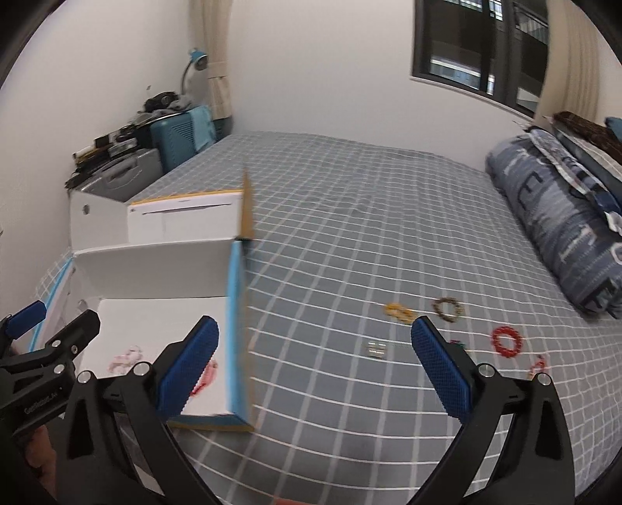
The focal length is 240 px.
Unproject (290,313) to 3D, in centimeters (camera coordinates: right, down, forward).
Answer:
(-4.2, 9.7, 37.0)

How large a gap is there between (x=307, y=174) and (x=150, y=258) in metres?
0.677

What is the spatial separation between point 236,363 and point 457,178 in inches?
41.49

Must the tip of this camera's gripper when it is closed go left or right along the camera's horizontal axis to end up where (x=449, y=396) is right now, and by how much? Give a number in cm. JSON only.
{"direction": "right", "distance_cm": 4.8}

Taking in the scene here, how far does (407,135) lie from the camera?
3.303ft

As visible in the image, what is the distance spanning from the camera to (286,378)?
0.283 m

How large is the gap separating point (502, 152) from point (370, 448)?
1.190 m

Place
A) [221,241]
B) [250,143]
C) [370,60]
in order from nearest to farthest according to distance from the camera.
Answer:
[221,241], [370,60], [250,143]

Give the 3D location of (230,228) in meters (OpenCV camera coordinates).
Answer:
(-0.200, -0.054, 0.525)

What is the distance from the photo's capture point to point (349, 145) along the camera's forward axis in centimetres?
105.0

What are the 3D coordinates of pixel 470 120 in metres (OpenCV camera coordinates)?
(0.736, -0.634, 0.843)

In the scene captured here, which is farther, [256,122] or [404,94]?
[256,122]

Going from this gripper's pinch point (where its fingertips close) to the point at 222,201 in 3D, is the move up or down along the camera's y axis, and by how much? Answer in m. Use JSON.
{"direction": "up", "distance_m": 0.156}

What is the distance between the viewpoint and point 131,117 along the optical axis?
2.555 feet

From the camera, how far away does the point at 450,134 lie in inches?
36.57

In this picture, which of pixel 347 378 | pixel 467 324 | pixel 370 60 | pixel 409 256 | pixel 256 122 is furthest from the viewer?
pixel 256 122

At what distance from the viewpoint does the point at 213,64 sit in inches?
34.74

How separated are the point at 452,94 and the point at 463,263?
0.869 metres

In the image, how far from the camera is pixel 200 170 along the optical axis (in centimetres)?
87.9

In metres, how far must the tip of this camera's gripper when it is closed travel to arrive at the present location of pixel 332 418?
0.202

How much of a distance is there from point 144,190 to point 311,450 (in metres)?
0.984

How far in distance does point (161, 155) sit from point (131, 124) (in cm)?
24.7

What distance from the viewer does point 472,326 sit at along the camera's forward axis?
350mm

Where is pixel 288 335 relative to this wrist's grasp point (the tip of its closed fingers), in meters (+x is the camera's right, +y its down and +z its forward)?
(-0.044, 0.086, 0.207)

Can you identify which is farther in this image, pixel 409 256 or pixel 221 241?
pixel 409 256

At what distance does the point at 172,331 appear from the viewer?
0.316 metres

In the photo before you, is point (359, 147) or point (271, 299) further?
point (359, 147)
